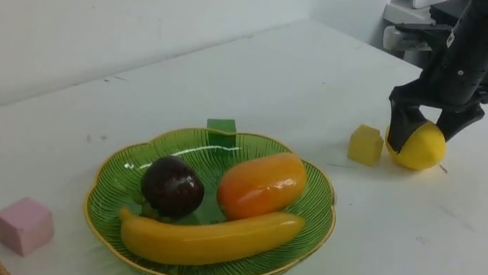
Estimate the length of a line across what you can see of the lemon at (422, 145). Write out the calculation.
True size ≈ 7.1 cm
Endpoints: (390, 154), (444, 140)
Apparent size = √((444 − 390)² + (154 − 140)²) = 56 px
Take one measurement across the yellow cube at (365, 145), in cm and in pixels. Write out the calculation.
True size ≈ 4.8 cm
Endpoints: (360, 163), (371, 127)
Apparent size = √((371 − 360)² + (163 − 127)²) = 38 px
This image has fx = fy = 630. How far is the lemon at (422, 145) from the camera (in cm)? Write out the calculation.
Depth = focal length × true size / apparent size = 630 × 7.1 / 56 = 79.9 cm
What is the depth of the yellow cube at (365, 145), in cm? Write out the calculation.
Depth = focal length × true size / apparent size = 630 × 4.8 / 38 = 79.6 cm
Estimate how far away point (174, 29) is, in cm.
97.1
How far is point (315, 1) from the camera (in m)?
1.21
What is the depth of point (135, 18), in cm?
90.2
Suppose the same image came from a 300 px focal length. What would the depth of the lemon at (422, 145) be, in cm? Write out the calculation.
Depth = focal length × true size / apparent size = 300 × 7.1 / 56 = 38.0 cm
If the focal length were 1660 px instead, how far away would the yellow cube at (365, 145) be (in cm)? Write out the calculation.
Depth = focal length × true size / apparent size = 1660 × 4.8 / 38 = 209.7 cm
